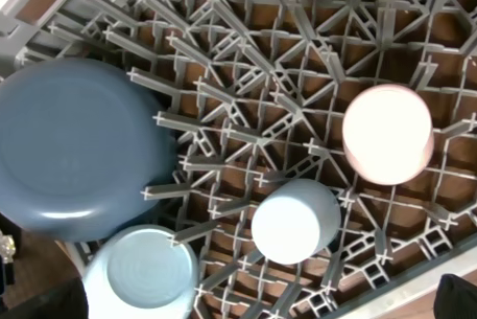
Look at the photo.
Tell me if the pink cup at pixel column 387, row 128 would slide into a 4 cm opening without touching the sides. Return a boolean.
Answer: false
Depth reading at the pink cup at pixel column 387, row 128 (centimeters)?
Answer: 23.0
